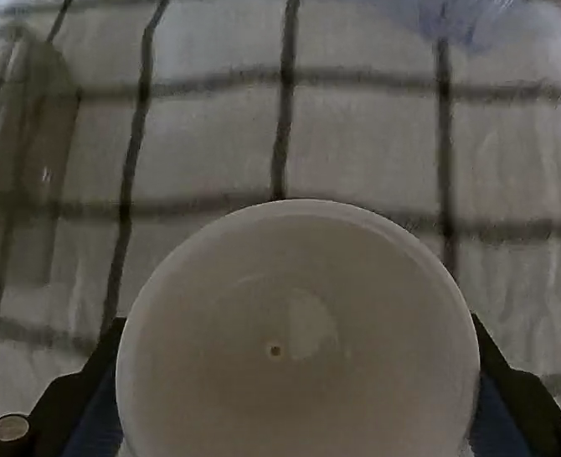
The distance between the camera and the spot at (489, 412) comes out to 8.4 centimeters.
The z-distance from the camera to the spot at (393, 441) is 8.7 centimeters.
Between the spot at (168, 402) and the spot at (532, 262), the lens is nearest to the spot at (168, 402).
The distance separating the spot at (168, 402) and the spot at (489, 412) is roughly 5.7 centimeters.
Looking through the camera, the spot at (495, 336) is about 15.2 centimeters away.
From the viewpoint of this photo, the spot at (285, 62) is 19.2 centimeters away.
